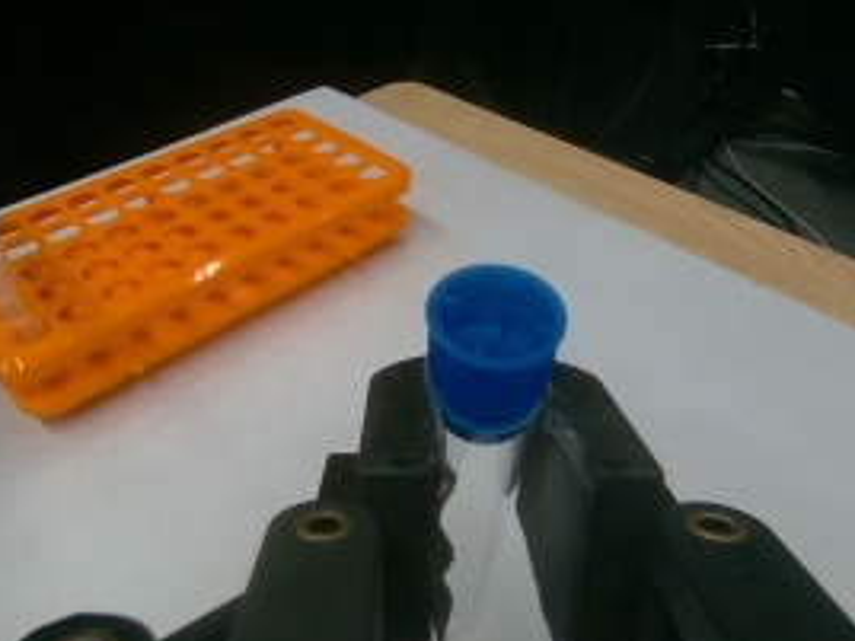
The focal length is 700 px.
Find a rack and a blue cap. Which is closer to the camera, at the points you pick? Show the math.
Rack: at (167, 231), depth ~ 36.0 cm
Blue cap: at (496, 352), depth ~ 8.1 cm
Comparison: 8.1 < 36.0
Closer: blue cap
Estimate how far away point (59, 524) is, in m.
0.290
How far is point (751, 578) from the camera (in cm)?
6.2
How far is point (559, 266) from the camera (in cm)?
41.2
